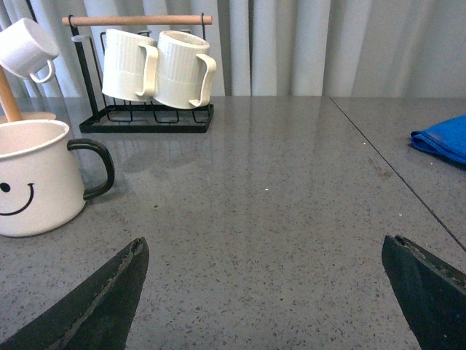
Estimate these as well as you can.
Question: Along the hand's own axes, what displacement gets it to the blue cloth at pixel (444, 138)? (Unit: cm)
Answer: right by 28.2, down by 8.1 and forward by 29.6

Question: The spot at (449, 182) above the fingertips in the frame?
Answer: yes

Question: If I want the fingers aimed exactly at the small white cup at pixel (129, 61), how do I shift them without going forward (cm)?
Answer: left by 16.5 and up by 0.5

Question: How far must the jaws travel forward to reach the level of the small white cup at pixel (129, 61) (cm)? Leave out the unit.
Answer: 38.6

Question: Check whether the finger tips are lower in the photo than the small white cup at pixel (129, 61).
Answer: yes

